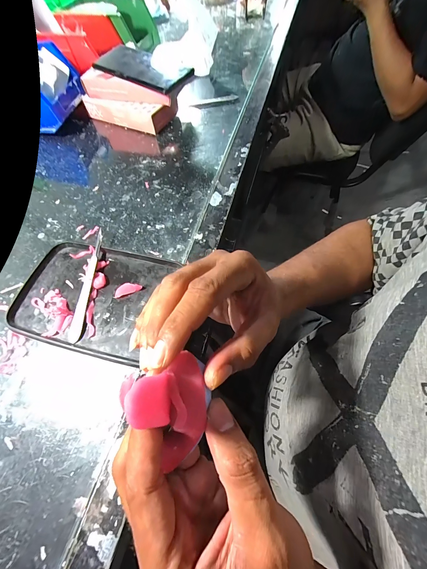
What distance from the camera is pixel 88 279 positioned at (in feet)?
0.898

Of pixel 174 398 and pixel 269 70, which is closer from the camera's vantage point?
pixel 174 398

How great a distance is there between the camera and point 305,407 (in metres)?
0.254

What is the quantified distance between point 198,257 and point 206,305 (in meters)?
0.166

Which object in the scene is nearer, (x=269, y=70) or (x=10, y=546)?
(x=10, y=546)

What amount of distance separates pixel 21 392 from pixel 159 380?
202 millimetres

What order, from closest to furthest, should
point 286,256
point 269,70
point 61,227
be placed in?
point 61,227 < point 269,70 < point 286,256

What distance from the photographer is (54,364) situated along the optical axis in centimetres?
23.6

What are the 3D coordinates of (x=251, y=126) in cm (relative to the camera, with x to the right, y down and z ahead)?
(6.5, -26.8, 40.5)

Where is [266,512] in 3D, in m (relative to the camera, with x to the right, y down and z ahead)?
(0.024, 0.103, 0.108)

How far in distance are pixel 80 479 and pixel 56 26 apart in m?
0.738

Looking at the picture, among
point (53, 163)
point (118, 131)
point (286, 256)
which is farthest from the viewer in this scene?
point (286, 256)

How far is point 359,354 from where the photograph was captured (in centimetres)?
20.7

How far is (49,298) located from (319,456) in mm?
315

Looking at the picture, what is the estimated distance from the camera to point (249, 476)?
0.110 m

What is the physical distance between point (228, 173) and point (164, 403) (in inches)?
13.13

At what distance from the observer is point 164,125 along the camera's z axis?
1.349 feet

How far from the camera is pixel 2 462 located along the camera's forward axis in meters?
0.201

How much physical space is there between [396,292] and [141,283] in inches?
9.78

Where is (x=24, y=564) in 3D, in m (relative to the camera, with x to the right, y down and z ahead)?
(-0.137, 0.203, 0.173)

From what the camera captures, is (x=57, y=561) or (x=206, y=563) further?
(x=57, y=561)

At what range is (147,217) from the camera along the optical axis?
0.321 meters

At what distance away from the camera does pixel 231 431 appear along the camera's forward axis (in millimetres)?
122
